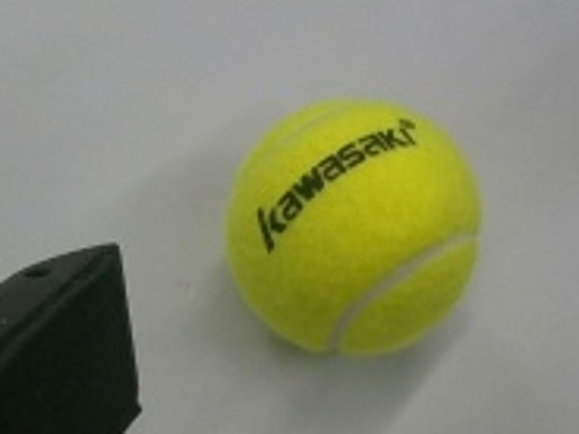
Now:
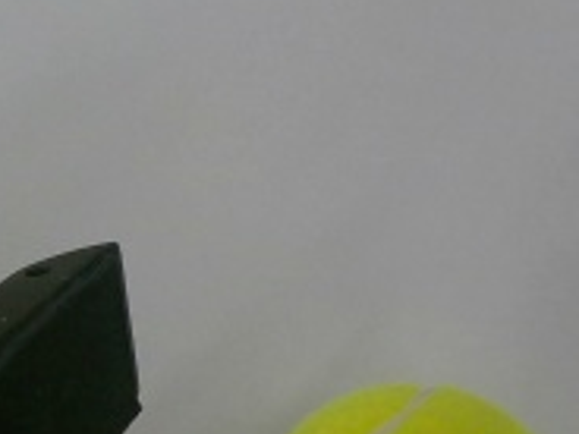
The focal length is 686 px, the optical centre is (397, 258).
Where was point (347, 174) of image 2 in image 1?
[325, 8]
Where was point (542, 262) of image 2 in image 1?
[483, 95]
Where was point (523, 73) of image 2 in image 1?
out of view
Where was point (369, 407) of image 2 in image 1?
[332, 102]
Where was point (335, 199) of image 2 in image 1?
[313, 25]
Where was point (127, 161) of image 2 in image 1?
out of view
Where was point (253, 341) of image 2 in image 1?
[240, 115]
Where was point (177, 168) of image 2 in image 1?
out of view
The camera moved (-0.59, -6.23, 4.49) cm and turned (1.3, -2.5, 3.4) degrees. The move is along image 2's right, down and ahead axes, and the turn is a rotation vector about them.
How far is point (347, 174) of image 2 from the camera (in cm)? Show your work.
Same point in image 1: (325, 8)
Lens distortion: small
With the camera's turn undone = (325, 8) rotated by (-1.3, 2.5, -3.4) degrees = (342, 30)
Disparity in y = 30 - 174 = -144 px
Pixels from centre = 30 - 258 = -228 px
Depth = (focal length * move down - pixels from centre * move ahead) / disparity = (686 * (-6.23) - (-228) * 4.49) / (-144) = (-4273.78 - (-1023.72)) / (-144) = -3250.06 / (-144) = 22.6 cm
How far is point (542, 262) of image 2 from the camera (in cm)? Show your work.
Same point in image 1: (483, 95)
Lens distortion: small
With the camera's turn undone = (483, 95) rotated by (-1.3, 2.5, -3.4) degrees = (504, 105)
Disparity in y = 105 - 262 = -157 px
Pixels from centre = 105 - 258 = -153 px
Depth = (focal length * move down - pixels from centre * move ahead) / disparity = (686 * (-6.23) - (-153) * 4.49) / (-157) = (-4273.78 - (-686.97)) / (-157) = -3586.81 / (-157) = 22.8 cm
